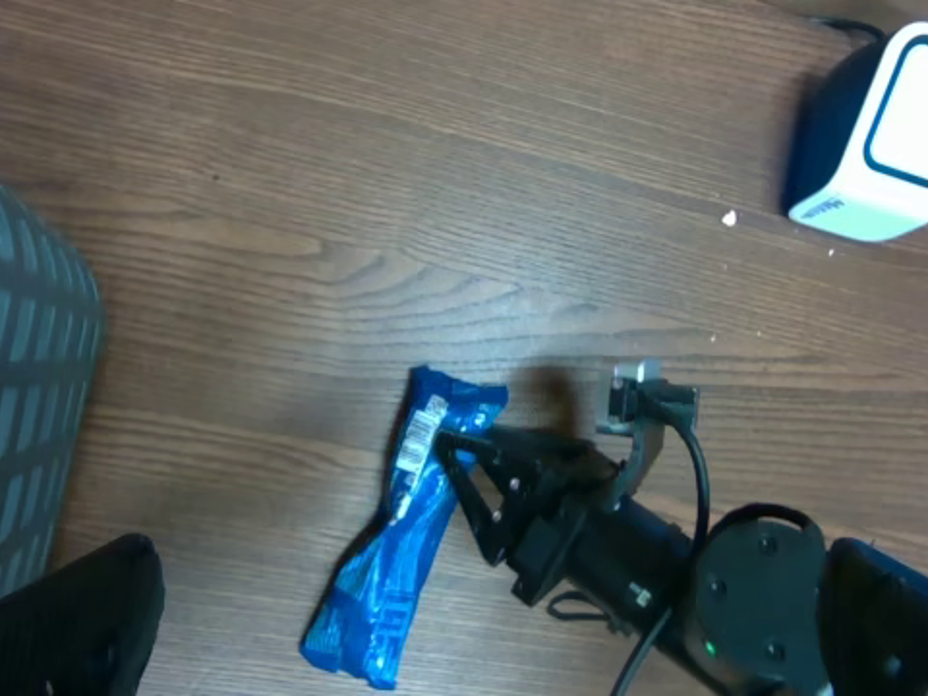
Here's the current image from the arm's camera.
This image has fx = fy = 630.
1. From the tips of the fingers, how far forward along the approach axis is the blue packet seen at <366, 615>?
18.6 cm
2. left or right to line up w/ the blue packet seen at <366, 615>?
Left
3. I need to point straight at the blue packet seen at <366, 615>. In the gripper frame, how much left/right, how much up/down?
6.7 cm to the left; 22.5 cm down
